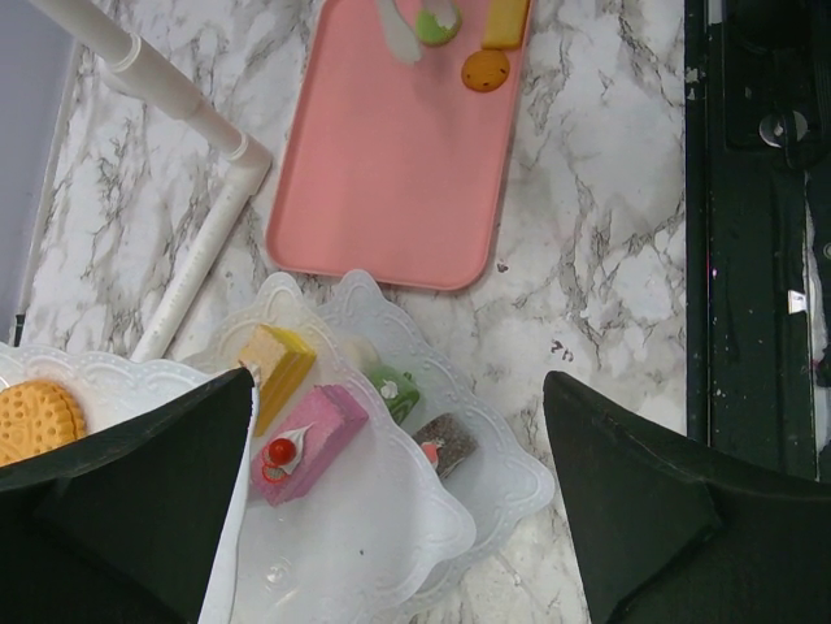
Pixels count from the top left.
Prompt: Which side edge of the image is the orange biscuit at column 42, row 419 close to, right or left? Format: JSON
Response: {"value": "left"}

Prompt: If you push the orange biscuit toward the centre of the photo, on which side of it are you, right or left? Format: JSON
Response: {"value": "left"}

